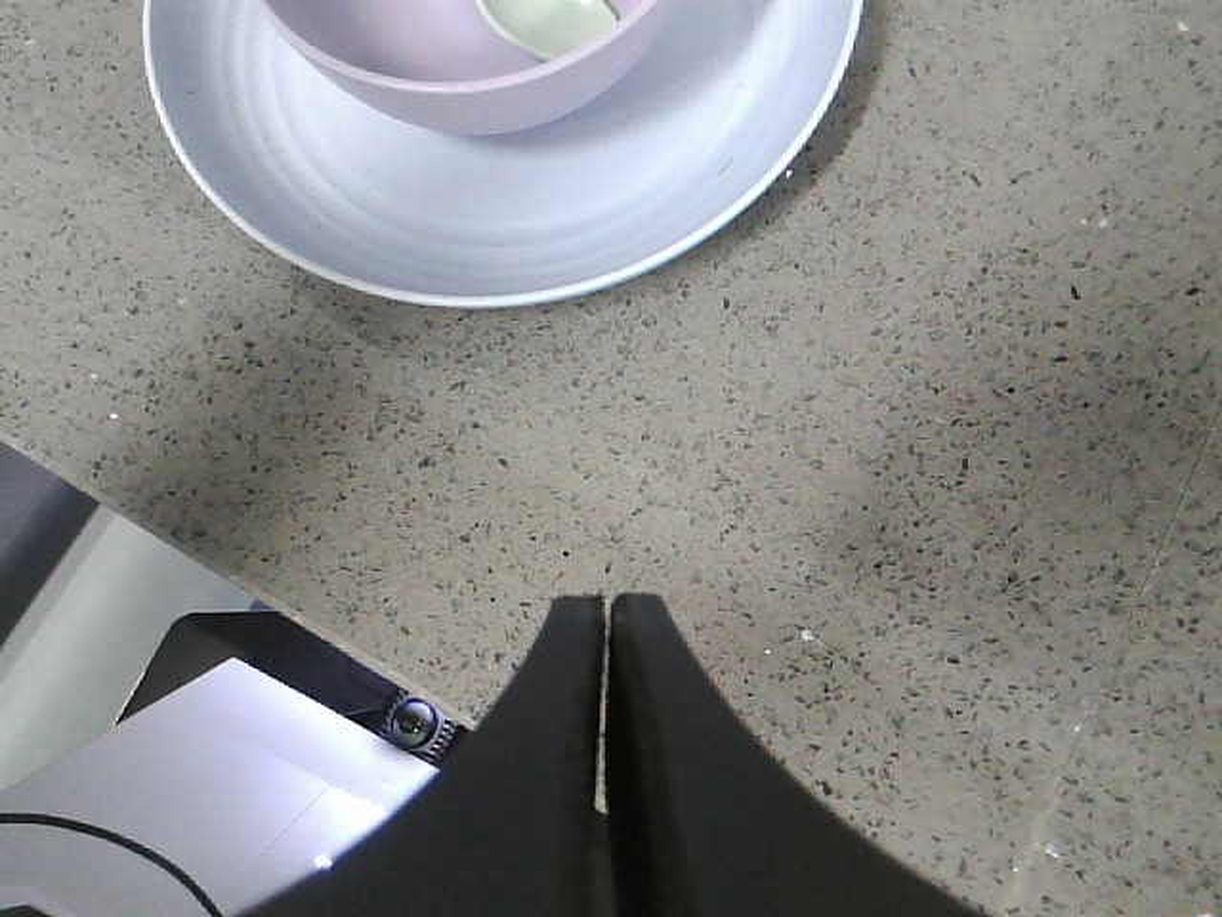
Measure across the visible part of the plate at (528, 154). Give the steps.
True size ≈ 17.7 cm
Endpoints: (176, 154), (795, 154)
Size in the image = 795 - 176 = 619 px
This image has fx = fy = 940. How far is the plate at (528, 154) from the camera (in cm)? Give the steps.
Distance from the camera = focal length · true size / size in the image = 940 · 17.7 / 619 = 26.9 cm
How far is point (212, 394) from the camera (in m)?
0.286
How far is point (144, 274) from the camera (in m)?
0.299
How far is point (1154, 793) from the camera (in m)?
0.239
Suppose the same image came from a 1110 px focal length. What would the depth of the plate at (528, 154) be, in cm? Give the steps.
Distance from the camera = focal length · true size / size in the image = 1110 · 17.7 / 619 = 31.7 cm
